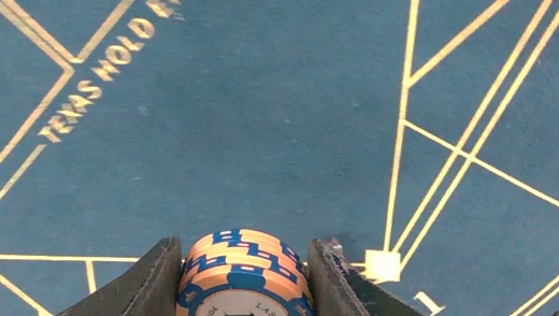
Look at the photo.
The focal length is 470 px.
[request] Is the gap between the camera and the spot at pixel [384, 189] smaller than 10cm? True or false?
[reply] False
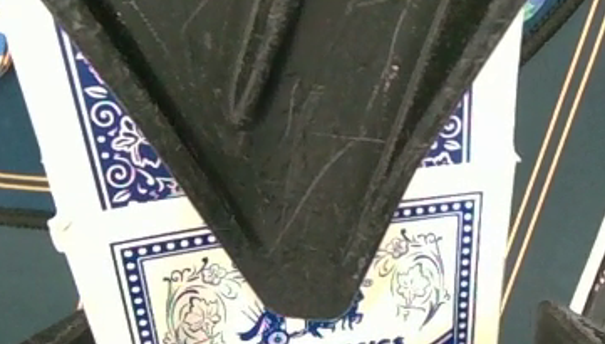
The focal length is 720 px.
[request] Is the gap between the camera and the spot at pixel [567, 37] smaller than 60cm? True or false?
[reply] True
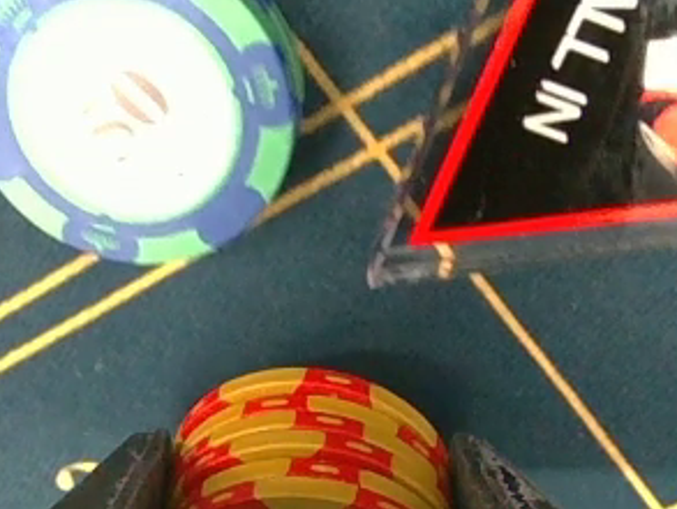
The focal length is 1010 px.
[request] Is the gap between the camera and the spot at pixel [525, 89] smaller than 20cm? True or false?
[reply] True
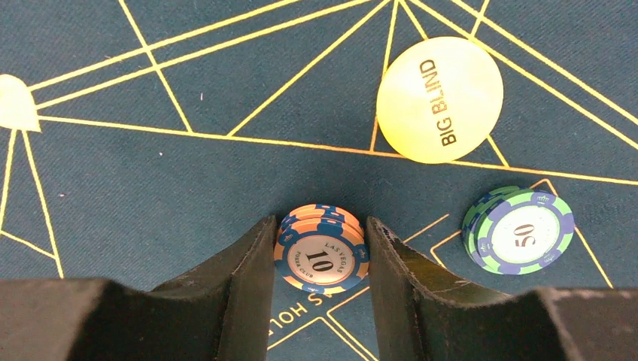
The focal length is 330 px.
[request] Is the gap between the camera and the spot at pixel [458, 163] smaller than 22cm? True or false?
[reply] True
